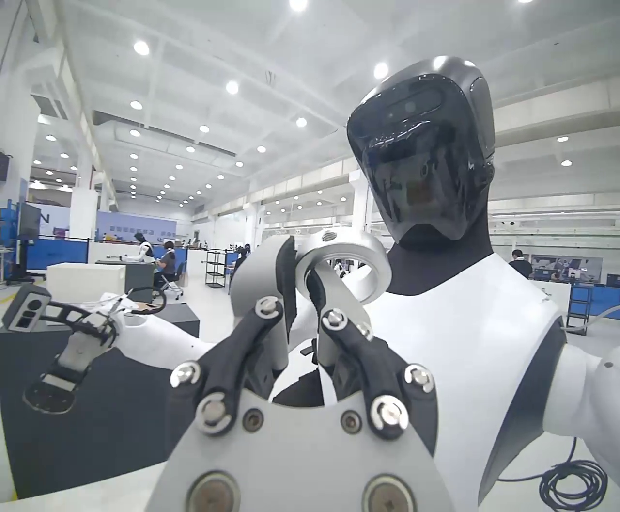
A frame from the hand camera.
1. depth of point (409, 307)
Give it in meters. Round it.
approximately 0.27 meters
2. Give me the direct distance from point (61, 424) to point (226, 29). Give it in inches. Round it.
approximately 185 inches
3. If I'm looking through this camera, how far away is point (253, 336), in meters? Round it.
approximately 0.08 meters
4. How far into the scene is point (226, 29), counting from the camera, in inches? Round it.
approximately 126 inches
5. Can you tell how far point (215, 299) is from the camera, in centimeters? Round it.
approximately 483 centimeters
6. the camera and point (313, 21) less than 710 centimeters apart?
yes
